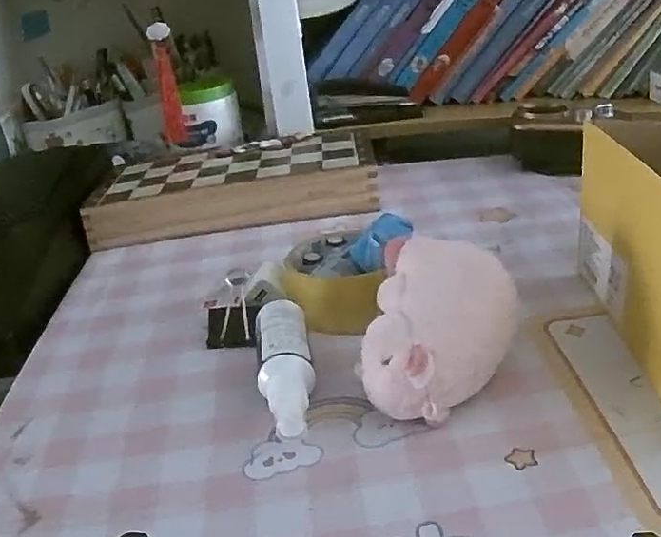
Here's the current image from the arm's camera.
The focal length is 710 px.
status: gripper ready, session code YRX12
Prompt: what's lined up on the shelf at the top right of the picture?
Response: a row of books

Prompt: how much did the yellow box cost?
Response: i can't tell its price from a photo.

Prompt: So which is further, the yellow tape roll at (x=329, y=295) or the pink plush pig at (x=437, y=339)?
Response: the yellow tape roll

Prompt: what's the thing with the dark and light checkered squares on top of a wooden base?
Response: it looks like a wooden chessboard box.

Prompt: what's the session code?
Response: YRX12

